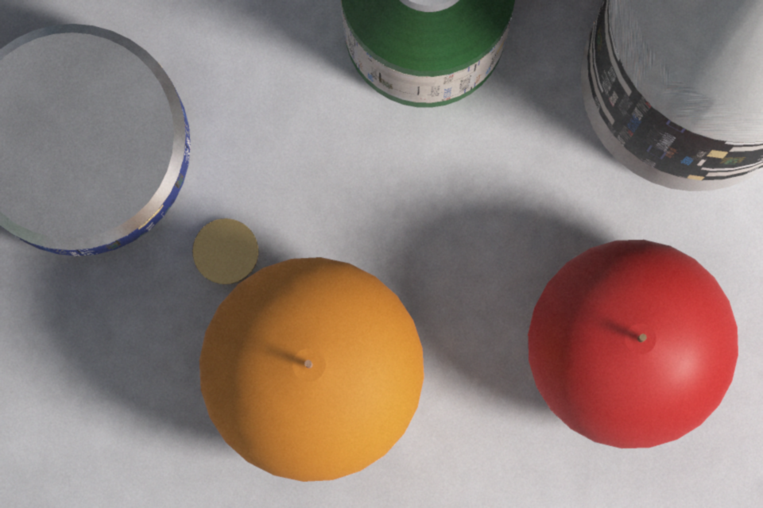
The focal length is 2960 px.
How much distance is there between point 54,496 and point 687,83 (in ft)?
1.120

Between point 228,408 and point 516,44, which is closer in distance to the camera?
point 228,408

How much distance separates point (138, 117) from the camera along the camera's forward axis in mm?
1100

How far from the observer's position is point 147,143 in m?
1.100

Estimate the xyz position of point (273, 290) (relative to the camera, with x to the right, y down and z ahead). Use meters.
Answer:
(-0.039, 0.013, 1.065)

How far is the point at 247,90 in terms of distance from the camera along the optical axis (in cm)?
113.6

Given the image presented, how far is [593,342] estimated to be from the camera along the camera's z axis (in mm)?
1059

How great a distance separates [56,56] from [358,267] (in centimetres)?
14.0

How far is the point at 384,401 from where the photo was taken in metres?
1.060

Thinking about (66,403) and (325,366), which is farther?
(66,403)

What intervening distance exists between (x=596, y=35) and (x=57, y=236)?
214 mm

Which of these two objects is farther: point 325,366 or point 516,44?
point 516,44

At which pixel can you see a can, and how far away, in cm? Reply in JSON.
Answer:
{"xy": [87, 140], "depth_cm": 110.0}

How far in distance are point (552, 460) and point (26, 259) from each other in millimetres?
215

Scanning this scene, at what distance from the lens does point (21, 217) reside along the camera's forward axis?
1097 mm

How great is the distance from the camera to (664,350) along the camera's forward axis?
1.057 metres

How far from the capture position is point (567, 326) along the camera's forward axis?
1.065m

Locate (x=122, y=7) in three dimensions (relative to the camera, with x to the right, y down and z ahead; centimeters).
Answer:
(-10.0, -9.5, 113.9)
